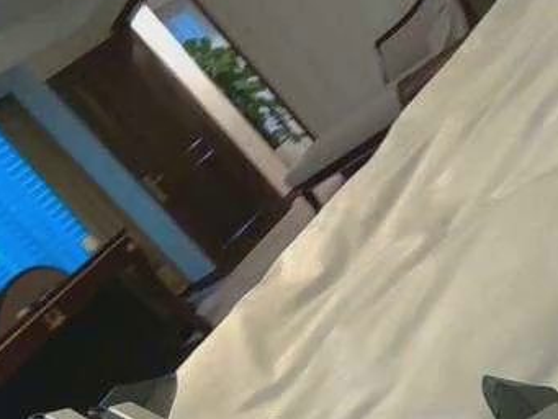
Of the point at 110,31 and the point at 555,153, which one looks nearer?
the point at 555,153

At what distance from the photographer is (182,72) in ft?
17.457

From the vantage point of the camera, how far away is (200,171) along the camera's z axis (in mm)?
5164

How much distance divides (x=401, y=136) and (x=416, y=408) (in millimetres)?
589

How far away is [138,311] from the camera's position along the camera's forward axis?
3.634 meters

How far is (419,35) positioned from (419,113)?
303.0 centimetres

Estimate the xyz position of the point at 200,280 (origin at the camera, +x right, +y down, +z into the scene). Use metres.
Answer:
(-0.635, 0.582, 5.223)

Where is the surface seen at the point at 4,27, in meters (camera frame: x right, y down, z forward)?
(-1.942, -1.289, 4.644)

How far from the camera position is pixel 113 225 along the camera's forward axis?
5.297 m

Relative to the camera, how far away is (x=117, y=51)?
508.9cm

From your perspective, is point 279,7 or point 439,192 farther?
point 279,7

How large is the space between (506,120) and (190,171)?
458.7 centimetres

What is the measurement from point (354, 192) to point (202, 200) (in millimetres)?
4377

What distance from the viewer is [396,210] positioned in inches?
26.77

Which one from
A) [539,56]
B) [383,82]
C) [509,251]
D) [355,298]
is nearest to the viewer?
[509,251]

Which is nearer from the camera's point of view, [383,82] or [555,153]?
[555,153]

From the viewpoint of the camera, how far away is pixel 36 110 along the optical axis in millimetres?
5021

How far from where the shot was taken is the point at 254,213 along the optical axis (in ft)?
17.369

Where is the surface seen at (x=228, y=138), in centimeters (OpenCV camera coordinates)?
(-41.6, -58.5, 536.6)

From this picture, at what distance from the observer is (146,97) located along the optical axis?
5099mm

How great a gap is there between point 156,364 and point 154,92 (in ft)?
7.843

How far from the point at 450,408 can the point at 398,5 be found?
3.830m

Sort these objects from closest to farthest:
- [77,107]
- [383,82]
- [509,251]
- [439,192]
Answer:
[509,251]
[439,192]
[383,82]
[77,107]
